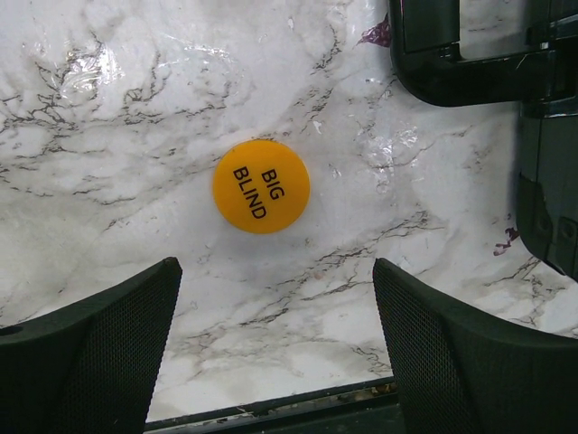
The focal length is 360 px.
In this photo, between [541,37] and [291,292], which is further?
[291,292]

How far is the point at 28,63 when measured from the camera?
151 mm

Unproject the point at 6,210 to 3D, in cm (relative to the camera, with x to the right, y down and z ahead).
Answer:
(-14.3, -0.6, 17.5)

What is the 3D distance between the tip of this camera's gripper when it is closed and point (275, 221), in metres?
0.041

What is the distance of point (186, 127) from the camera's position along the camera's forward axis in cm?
16.7

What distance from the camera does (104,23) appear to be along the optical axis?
14.8cm

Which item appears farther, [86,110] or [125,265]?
[125,265]

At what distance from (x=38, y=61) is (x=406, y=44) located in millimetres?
158

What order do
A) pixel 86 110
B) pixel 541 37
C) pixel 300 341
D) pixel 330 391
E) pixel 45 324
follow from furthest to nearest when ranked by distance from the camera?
pixel 330 391, pixel 300 341, pixel 86 110, pixel 541 37, pixel 45 324

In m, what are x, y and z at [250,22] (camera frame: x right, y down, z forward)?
(-0.018, -0.086, 0.152)

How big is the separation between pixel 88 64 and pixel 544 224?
0.732 feet

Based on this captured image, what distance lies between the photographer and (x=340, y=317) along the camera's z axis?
0.217 m

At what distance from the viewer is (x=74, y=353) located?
0.077 meters

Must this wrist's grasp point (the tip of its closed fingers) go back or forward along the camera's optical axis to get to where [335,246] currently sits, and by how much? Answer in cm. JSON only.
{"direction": "forward", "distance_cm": 4.9}

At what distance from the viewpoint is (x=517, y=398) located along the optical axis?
0.190 feet

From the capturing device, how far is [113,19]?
0.484 ft

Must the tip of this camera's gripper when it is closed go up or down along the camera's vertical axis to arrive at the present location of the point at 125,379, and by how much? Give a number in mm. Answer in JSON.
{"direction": "down", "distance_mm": 26}

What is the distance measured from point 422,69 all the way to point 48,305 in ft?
0.748

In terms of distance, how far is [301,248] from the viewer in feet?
0.645

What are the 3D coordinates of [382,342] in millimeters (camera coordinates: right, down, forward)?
(58, 78, 228)

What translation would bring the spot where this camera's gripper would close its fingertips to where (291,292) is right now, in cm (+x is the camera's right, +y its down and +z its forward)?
(0.6, 2.3, 5.8)

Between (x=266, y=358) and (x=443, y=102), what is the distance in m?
0.177

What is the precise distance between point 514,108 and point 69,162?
221 millimetres

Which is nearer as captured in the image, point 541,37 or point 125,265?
point 541,37

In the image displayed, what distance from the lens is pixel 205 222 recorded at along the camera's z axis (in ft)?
0.610

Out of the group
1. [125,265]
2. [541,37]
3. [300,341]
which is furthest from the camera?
[300,341]

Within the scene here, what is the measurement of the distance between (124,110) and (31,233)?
0.273 feet
